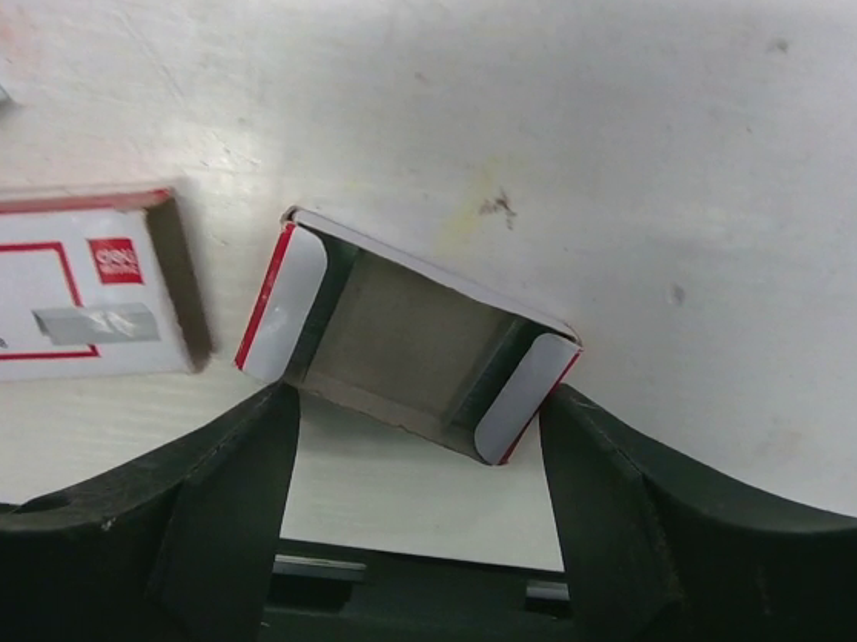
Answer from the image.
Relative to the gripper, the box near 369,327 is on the left.
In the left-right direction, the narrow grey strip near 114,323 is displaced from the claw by 6.4 cm to the left.
